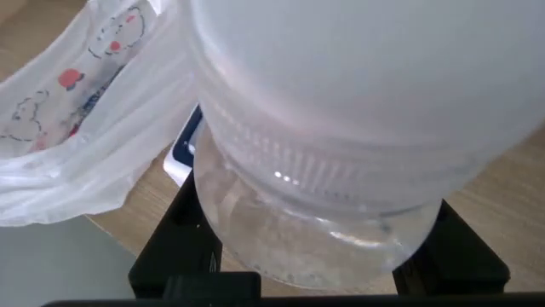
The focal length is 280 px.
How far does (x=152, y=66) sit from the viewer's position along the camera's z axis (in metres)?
0.269

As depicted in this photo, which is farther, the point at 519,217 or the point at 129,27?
the point at 129,27

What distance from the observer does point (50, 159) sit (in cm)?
24.2

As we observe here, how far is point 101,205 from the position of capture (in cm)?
29.9

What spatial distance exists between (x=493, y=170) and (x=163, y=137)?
0.336 meters

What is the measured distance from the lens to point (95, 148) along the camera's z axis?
0.260 metres

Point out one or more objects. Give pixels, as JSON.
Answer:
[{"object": "bottle", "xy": [341, 136]}]

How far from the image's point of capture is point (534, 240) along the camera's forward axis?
227 mm

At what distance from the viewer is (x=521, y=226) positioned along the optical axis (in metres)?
0.233

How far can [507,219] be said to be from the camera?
23.8 centimetres

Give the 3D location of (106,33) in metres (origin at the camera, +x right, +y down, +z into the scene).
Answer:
(-0.229, -0.165, 0.380)

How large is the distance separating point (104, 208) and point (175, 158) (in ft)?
0.399

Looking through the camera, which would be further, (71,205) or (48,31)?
(48,31)

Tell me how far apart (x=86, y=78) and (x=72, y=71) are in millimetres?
17

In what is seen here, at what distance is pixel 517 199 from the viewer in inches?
9.57

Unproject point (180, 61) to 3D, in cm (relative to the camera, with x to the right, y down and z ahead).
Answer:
(-9.2, -9.3, 28.3)

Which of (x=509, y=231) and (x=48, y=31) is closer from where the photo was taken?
(x=509, y=231)

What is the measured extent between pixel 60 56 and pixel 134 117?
0.183m
